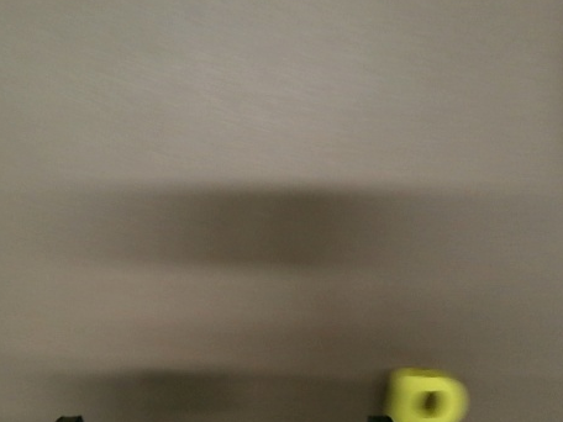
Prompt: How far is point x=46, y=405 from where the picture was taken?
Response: Close to 0.190 metres.

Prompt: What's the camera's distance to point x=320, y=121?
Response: Estimated at 0.180 metres.

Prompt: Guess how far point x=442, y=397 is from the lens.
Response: Depth: 0.191 metres.

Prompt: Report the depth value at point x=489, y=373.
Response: 0.195 metres from the camera.

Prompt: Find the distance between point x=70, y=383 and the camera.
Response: About 0.190 metres.

